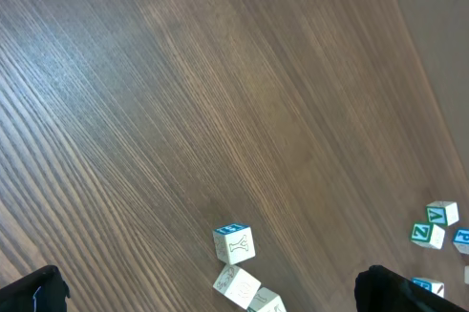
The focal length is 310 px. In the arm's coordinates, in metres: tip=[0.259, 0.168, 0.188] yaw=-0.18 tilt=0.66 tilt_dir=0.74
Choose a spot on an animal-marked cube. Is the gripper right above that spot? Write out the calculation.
Animal-marked cube: at (235, 248)
Spot straight below the gripper: (117, 218)
Error right in the image ≈ 0.106 m
Error up in the image ≈ -0.030 m
Image right, in the arm's axes = (cos(yaw), sin(yaw)) = (cos(-0.18), sin(-0.18)) = (0.984, -0.179)
Image up, in the arm's axes = (-sin(yaw), cos(yaw)) = (0.179, 0.984)
Move = error right × image right + error up × image up = 0.106 × (0.984, -0.179) + (-0.030) × (0.179, 0.984) = (0.099, -0.048) m
Target = tip + move = (0.259, 0.168) + (0.099, -0.048) = (0.358, 0.120) m
Length of the move = √(0.099² + (-0.048)²) = 0.110 m
Lined up (within 0.02 m)? 0.110 ≥ 0.02, so no
